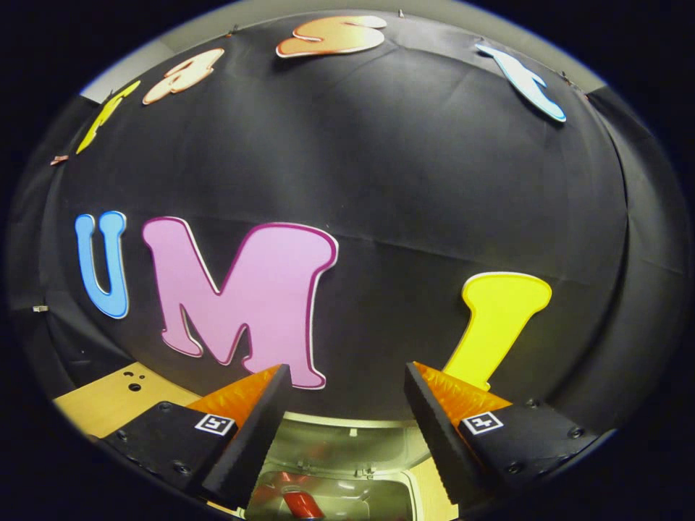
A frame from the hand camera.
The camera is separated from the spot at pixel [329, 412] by 361 mm.
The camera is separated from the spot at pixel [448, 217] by 250 mm.
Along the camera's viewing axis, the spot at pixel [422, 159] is 239 mm out.
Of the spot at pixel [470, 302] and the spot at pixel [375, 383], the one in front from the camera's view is the spot at pixel [470, 302].
